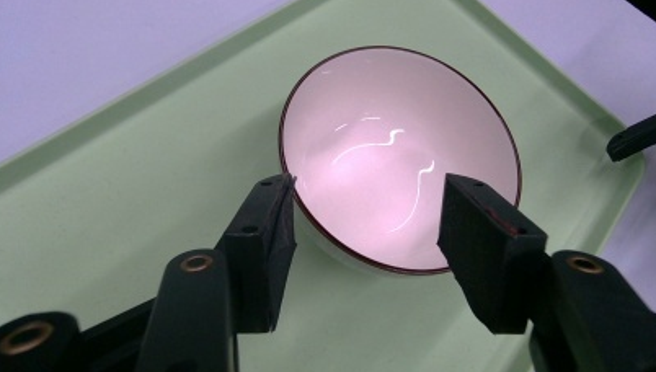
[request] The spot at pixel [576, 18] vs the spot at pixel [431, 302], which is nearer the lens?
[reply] Pretty sure it's the spot at pixel [431, 302].
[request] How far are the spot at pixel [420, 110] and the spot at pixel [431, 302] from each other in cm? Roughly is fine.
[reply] approx 11 centimetres
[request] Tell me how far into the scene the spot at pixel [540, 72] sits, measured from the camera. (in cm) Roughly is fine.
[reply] About 28 centimetres.
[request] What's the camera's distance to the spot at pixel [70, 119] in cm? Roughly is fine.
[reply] Maybe 20 centimetres.
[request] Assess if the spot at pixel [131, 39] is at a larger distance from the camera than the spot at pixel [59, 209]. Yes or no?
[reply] Yes
